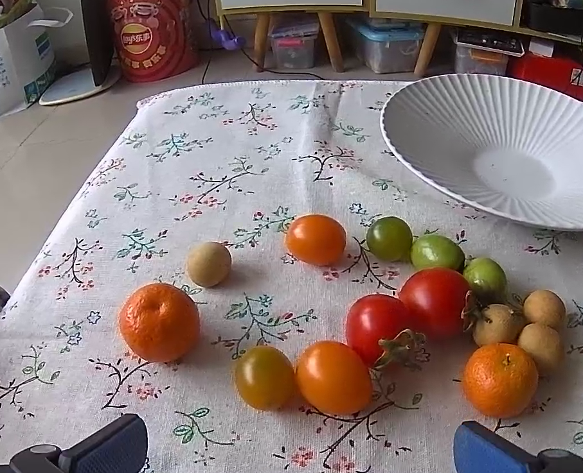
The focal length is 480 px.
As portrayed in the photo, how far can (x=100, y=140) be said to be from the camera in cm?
112.9

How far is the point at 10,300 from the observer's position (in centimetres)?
29.1

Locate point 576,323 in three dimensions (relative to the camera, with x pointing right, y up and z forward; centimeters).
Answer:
(16.8, -4.6, 24.2)

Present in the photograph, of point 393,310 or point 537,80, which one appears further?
point 537,80

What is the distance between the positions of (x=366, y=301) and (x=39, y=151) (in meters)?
1.181

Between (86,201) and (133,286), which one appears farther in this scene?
(86,201)

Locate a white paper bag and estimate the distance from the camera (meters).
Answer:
[3, 56], 1.214 meters

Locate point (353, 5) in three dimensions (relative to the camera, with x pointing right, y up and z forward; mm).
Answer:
(152, 599, 1122)

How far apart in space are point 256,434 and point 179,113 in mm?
342

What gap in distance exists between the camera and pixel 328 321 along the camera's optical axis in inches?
10.20

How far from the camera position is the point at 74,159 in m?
1.080

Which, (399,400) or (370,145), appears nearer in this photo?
(399,400)

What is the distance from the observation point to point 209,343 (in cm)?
25.4

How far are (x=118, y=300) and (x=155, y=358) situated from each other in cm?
6.6

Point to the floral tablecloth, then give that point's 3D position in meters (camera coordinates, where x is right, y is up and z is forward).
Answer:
[251,156], at (-0.033, 0.066, 0.387)

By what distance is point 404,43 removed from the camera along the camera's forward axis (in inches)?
47.57

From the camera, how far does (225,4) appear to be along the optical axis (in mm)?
1144

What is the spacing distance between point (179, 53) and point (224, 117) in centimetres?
101.6

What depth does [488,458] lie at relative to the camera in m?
0.105

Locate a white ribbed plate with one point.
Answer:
(517, 159)

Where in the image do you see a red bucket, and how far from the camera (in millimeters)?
(154,27), 1240 millimeters
